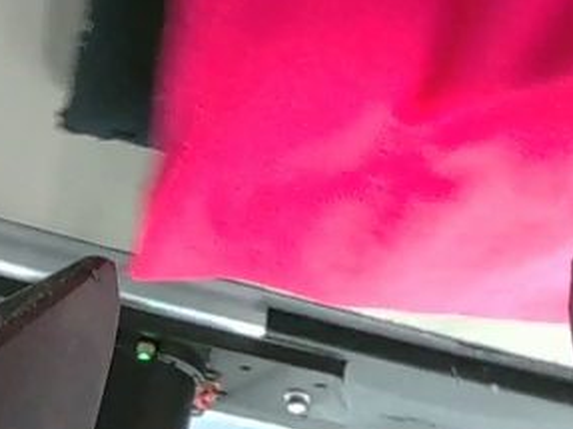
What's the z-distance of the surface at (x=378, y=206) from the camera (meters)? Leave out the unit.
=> 0.229
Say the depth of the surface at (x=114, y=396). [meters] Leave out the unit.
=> 0.356
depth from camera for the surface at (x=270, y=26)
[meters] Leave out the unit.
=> 0.176
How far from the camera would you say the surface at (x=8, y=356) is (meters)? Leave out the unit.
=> 0.105
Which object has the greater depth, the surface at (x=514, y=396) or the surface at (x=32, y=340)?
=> surface at (x=514, y=396)
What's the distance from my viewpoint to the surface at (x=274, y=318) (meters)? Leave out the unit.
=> 0.375
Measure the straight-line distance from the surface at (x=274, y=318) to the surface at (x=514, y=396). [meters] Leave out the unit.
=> 0.138
